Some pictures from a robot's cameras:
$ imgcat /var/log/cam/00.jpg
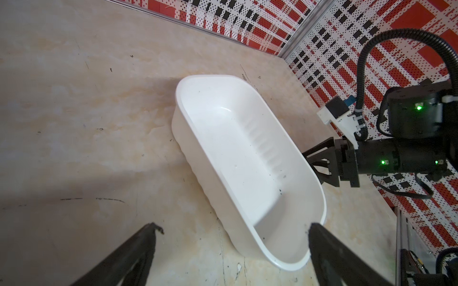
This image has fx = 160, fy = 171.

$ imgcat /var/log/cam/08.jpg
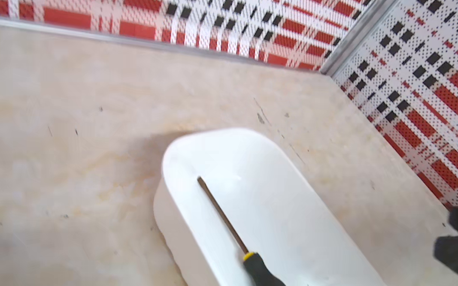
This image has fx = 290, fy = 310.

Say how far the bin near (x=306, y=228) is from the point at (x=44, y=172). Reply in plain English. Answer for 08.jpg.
27.1 cm or so.
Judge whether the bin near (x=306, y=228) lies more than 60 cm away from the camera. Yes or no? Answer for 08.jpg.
no
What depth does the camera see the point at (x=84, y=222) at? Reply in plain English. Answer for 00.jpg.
Maybe 14.4 cm.
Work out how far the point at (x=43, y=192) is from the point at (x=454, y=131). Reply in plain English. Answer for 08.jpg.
The distance is about 78.6 cm.
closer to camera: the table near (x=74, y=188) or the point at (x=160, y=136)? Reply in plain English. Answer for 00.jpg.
Going with the table near (x=74, y=188).
